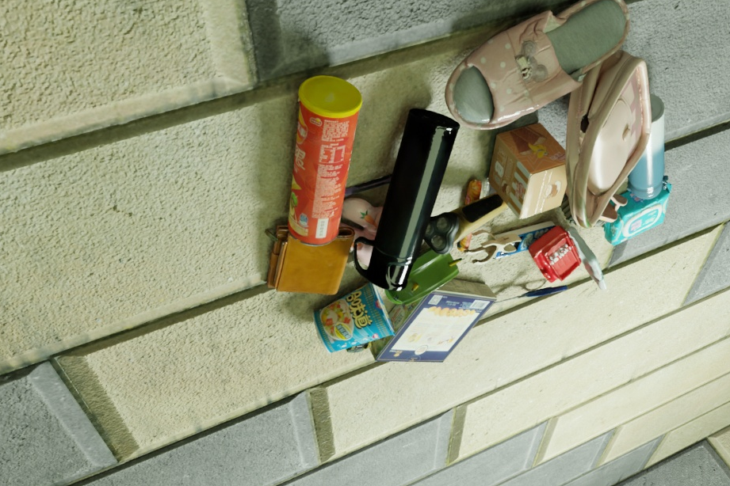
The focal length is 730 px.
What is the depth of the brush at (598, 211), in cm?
125.8
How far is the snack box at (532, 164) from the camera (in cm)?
107.5
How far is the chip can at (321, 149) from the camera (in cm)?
89.2
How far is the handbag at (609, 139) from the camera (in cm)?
101.8
